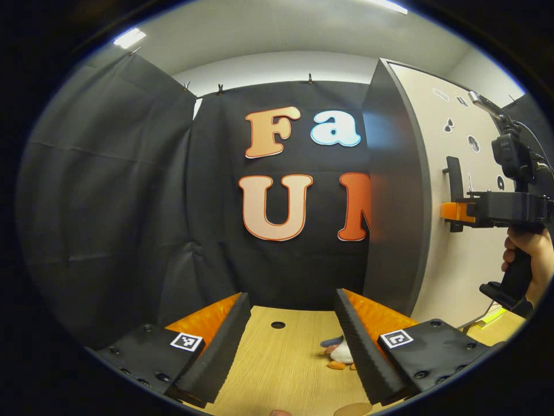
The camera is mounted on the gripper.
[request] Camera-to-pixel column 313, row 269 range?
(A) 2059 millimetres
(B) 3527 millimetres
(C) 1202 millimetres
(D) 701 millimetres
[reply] (D)
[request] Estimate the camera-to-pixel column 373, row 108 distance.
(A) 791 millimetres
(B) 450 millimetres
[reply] (B)
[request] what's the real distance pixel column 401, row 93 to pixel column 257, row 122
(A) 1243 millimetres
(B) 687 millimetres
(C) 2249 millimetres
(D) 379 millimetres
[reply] (B)
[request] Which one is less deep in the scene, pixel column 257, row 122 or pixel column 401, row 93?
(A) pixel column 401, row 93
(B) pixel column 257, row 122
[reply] (A)
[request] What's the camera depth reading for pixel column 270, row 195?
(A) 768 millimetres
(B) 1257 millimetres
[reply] (A)
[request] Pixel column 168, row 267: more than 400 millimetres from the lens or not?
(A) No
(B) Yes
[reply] (B)
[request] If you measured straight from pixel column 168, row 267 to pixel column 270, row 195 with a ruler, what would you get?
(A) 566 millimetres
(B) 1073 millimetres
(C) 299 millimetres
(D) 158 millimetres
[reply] (A)
